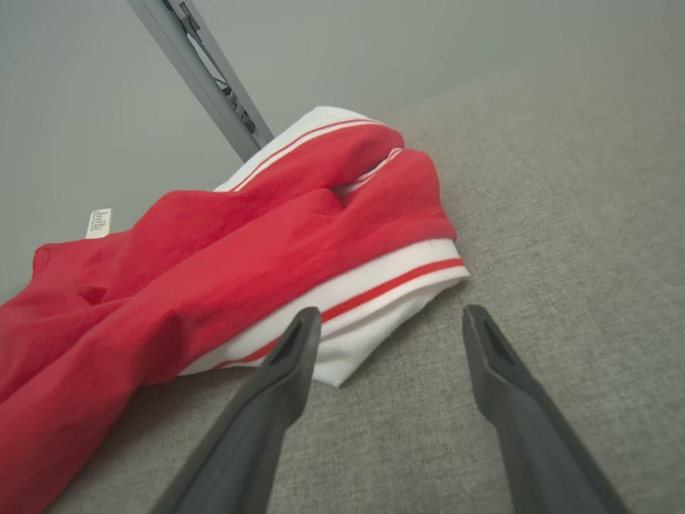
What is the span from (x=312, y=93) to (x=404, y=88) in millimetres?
146

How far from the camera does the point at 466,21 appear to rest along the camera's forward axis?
48.1cm

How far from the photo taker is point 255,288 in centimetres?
12.7

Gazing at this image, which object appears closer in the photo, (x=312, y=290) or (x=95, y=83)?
(x=312, y=290)

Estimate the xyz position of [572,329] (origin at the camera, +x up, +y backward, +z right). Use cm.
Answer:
(-2.3, -10.4, 7.3)

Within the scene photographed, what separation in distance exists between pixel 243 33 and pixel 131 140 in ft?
0.882

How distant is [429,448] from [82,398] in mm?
118

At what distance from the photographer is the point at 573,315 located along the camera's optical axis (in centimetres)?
10.7

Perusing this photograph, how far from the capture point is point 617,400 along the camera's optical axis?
0.285 ft

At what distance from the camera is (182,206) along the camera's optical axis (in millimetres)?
192

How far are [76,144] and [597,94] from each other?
2.460 ft

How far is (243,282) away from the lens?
129 millimetres

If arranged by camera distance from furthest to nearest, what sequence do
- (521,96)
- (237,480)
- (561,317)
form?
(521,96)
(561,317)
(237,480)

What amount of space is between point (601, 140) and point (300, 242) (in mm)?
153

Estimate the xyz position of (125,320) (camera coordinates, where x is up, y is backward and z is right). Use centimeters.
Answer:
(-2.2, -13.0, -7.4)

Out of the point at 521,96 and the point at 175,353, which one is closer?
the point at 175,353

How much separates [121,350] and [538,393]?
0.128 meters

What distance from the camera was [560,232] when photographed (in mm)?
131

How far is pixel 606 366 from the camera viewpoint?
9.3cm

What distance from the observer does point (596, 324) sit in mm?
102

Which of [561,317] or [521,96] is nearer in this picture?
[561,317]

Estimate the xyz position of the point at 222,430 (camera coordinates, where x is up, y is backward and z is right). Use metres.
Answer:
(-0.033, -0.069, -0.022)

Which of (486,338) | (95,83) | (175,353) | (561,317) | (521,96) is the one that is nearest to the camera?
(486,338)
